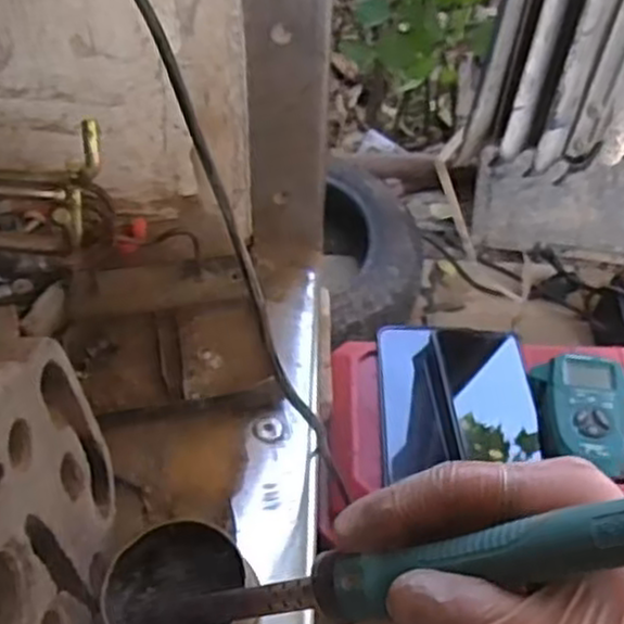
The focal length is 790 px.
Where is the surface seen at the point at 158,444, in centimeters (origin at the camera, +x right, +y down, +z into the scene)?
(-8.0, 7.0, 40.8)

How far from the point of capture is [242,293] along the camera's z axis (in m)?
0.460

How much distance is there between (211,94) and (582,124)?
0.244m

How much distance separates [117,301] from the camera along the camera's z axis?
1.474 feet

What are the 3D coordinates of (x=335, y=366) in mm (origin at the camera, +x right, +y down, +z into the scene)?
(19, 45, 636)

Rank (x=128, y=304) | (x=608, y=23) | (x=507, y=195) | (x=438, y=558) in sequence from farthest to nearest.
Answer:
(x=507, y=195)
(x=608, y=23)
(x=128, y=304)
(x=438, y=558)

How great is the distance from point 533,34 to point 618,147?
3.65 inches

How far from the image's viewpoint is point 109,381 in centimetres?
42.3

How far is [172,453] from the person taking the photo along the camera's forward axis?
1.330 feet

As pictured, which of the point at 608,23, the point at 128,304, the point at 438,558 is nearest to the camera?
the point at 438,558

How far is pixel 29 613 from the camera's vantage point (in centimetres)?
26.0

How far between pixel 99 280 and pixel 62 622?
0.207 m

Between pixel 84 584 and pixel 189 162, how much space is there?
0.823 feet

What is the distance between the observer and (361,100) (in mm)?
1158

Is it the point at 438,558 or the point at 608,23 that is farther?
the point at 608,23

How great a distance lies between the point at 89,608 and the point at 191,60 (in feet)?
0.894

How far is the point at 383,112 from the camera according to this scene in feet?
3.775

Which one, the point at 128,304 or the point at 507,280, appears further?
the point at 507,280

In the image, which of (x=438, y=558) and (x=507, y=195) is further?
(x=507, y=195)

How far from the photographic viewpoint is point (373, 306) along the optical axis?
32.14 inches

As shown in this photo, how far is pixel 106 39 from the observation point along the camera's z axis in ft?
1.370

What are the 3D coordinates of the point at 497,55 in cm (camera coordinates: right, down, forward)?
(11.5, -15.4, 53.0)

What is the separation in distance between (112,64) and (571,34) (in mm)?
265
